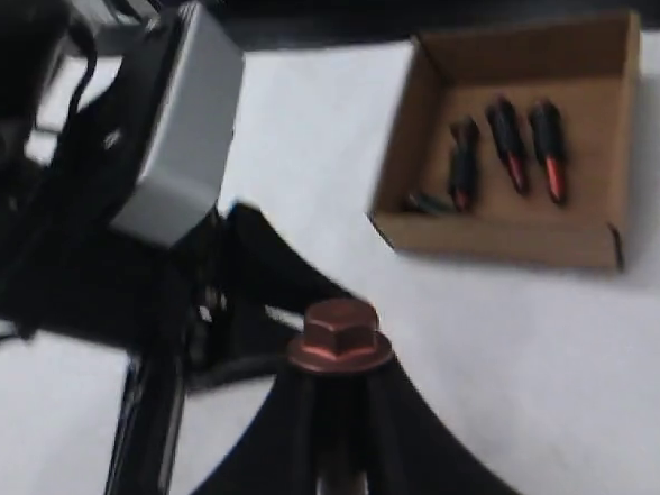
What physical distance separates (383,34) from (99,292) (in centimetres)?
38.7

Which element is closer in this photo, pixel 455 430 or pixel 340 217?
pixel 455 430

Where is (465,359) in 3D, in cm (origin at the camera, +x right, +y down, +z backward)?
(8.2, 6.8, -33.8)

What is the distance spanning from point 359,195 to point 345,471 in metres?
0.34

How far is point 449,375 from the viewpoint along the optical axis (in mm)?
338

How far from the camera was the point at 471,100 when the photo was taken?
0.43 metres

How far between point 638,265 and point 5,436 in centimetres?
50.3

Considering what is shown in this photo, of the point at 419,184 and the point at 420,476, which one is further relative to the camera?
the point at 419,184

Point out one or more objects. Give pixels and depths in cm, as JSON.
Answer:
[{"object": "copper-coloured bolt", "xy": [341, 340], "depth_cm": 10.0}, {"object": "box", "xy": [500, 235], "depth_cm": 32.9}]

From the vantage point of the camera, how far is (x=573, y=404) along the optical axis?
30.2 centimetres

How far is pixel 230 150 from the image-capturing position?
1.721 feet

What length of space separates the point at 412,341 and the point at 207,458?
0.16 meters

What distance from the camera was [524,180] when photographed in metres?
0.38

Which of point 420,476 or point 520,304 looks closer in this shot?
point 420,476

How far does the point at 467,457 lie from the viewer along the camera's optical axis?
8.0cm

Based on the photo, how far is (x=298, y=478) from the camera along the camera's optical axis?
0.08 metres

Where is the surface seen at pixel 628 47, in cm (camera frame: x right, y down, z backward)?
(18.9, -12.7, -34.5)

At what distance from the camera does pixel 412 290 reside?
37.4 cm
